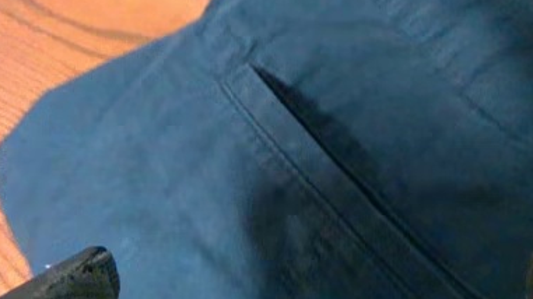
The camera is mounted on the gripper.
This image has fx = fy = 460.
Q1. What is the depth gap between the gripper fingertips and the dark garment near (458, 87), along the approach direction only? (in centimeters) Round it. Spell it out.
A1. Eight centimetres.

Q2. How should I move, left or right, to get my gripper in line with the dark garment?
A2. Right.

